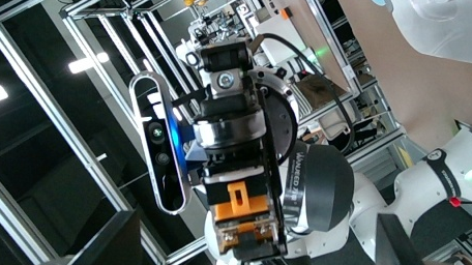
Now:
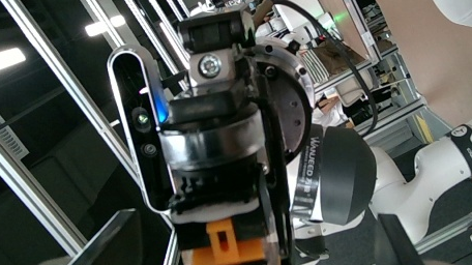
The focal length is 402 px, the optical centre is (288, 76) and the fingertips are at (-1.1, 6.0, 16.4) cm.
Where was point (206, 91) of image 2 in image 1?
[225, 96]
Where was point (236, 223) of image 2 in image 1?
[248, 183]
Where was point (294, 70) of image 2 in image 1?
[282, 91]
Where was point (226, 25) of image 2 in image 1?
[235, 52]
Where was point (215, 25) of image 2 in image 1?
[228, 52]
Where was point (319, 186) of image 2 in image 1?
[304, 195]
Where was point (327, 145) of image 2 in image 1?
[311, 158]
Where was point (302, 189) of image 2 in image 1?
[290, 199]
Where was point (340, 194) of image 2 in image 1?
[322, 201]
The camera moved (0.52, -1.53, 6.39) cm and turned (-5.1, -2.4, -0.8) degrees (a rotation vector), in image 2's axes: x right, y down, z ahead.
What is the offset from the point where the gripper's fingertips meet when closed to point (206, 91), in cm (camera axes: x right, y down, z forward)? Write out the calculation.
Match in image 1: (225, 96)
Lens distortion: small
Corrected for the turn = (225, 96) rotated by (5.1, 2.4, 0.8) degrees = (242, 59)
Parallax in x = 242 - 206 = 36 px
Pixels from centre = 242 - 288 = -46 px
Depth = (focal length * move right - pixels from centre * move ahead) / parallax = (402 * 0.52 - (-46) * 6.39) / 36 = (209.04 - (-293.94)) / 36 = 502.98 / 36 = 14.0 cm
Right of the camera = (x - centre x) * depth / focal length = (206 - 288) * 14.0 / 402 = -2.9 cm
Down from the camera = (y - centre y) * depth / focal length = (91 - 76) * 14.0 / 402 = 0.5 cm
From the fingertips = (right, down, depth) - fingertips = (-2.9, 0.5, 14.0) - (-1.1, 6.0, 16.4) = (-1.8, -5.5, -2.4) cm
If I closed now, would that point be between the fingertips? no
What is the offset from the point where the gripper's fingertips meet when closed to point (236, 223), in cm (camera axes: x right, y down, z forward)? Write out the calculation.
Match in image 1: (248, 183)
Lens distortion: small
Corrected for the turn = (248, 183) rotated by (5.1, 2.4, 0.8) degrees = (264, 145)
Parallax in y = 145 - 223 = -78 px
Pixels from centre = 145 - 76 = 69 px
Depth = (focal length * move down - pixels from centre * move ahead) / parallax = (402 * (-1.53) - 69 * 6.39) / (-78) = (-615.06 - 440.91) / (-78) = -1055.97 / (-78) = 13.5 cm
Right of the camera = (x - centre x) * depth / focal length = (236 - 288) * 13.5 / 402 = -1.7 cm
Down from the camera = (y - centre y) * depth / focal length = (223 - 76) * 13.5 / 402 = 4.9 cm
From the fingertips = (right, down, depth) - fingertips = (-1.7, 4.9, 13.5) - (-1.1, 6.0, 16.4) = (-0.6, -1.1, -2.9) cm
If I closed now, would that point be between the fingertips? maybe
